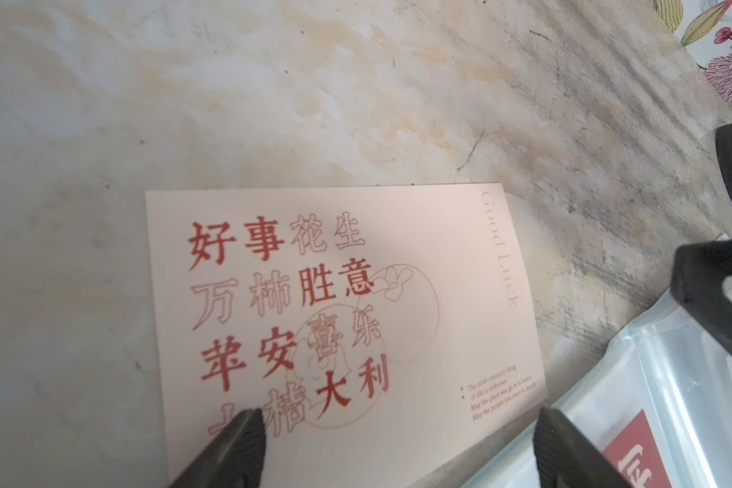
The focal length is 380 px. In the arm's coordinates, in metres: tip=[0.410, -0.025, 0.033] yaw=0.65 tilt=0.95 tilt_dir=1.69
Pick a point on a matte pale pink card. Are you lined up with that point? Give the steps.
Matte pale pink card: at (345, 324)
Where the gripper would land, going straight down: (354, 419)
Gap right in the picture: about -0.004 m
Gap up in the picture: about 0.026 m
Picture right, in the arm's axes = (cos(yaw), sin(yaw)) = (cos(0.65), sin(0.65)) = (0.796, 0.605)
Picture up, in the arm's axes = (-sin(yaw), cos(yaw)) = (-0.605, 0.796)
Move = gap right * picture right + gap up * picture up = -0.004 * (0.796, 0.605) + 0.026 * (-0.605, 0.796) = (-0.019, 0.018) m
Target = tip + move = (0.410, -0.025) + (-0.019, 0.018) = (0.391, -0.007) m
Distance to move = sqrt((-0.019)^2 + 0.018^2) = 0.026 m
Lined up (within 0.02 m)? 0.026 >= 0.02, so no
